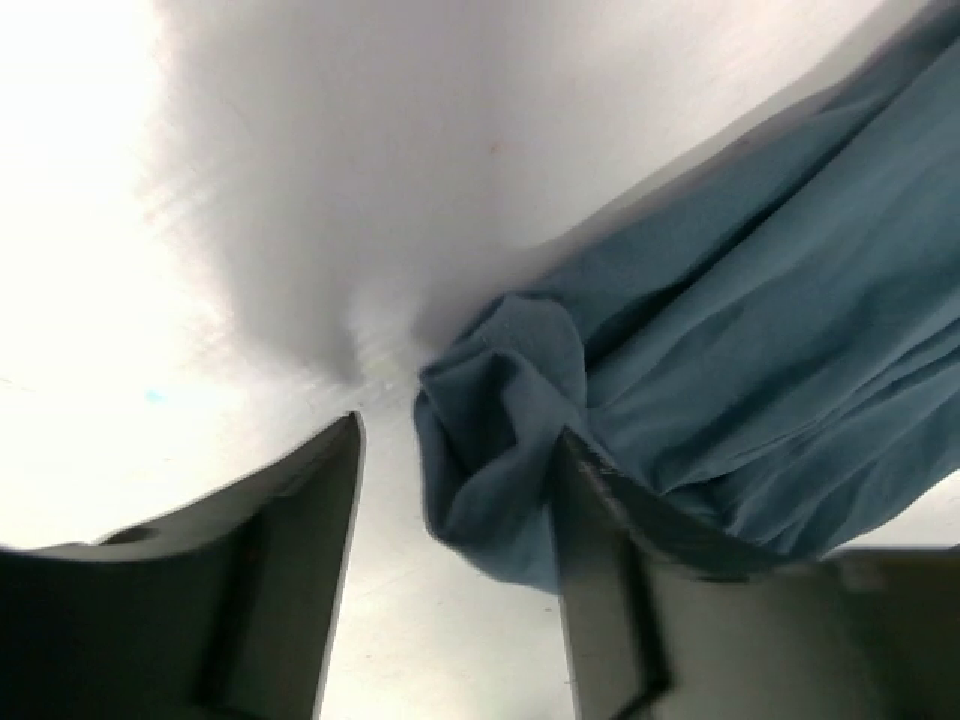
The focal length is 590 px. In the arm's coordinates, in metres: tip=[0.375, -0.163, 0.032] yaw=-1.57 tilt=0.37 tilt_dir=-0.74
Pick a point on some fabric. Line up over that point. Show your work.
Fabric: pixel (752, 348)
Where the gripper would land: (451, 423)
Error right in the picture: about 0.096 m
Error up in the picture: about 0.002 m
Picture right, in the arm's axes = (cos(yaw), sin(yaw)) = (cos(-1.57), sin(-1.57)) = (0.001, -1.000)
Picture up, in the arm's axes = (-sin(yaw), cos(yaw)) = (1.000, 0.001)
Move = error right * picture right + error up * picture up = 0.096 * (0.001, -1.000) + 0.002 * (1.000, 0.001) = (0.002, -0.096) m
Goal = tip + move = (0.375, -0.163) + (0.002, -0.096) = (0.377, -0.259) m
Length of the move = sqrt(0.002^2 + (-0.096)^2) = 0.096 m
Lined up before the move (within 0.02 m)? 0.096 >= 0.02, so no
